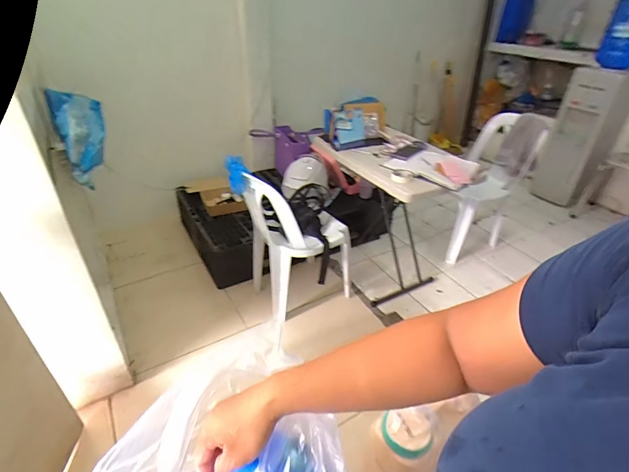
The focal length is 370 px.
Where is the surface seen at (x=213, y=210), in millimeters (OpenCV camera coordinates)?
(-573, -143, 2076)

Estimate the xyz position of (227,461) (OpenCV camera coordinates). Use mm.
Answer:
(-91, 238, 387)

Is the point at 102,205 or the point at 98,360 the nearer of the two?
the point at 98,360

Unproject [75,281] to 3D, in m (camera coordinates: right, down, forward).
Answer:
(-0.745, 0.141, 1.145)

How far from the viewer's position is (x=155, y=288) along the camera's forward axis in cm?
188.1

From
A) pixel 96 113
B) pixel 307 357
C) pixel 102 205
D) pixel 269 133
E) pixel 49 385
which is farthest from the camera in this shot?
pixel 269 133

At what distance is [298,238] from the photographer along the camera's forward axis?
151.1 centimetres

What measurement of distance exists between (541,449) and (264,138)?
239.3cm

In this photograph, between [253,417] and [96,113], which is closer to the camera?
[253,417]

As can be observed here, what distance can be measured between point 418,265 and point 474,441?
2008mm

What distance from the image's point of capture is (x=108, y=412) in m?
1.346

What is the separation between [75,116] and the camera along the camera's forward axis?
4.534ft

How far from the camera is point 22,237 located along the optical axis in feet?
3.328

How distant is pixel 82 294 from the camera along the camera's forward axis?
46.24 inches

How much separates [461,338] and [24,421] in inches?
49.22

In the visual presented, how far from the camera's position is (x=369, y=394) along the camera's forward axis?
14.59 inches

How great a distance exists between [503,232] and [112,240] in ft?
8.139

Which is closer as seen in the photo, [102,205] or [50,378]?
[50,378]

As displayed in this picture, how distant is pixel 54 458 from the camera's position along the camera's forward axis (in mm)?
1127

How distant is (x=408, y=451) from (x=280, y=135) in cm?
198.0

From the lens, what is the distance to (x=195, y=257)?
2.343 metres

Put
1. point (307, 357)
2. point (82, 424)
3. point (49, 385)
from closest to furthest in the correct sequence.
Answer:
point (49, 385) → point (82, 424) → point (307, 357)

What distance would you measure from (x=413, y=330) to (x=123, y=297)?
1.805 m
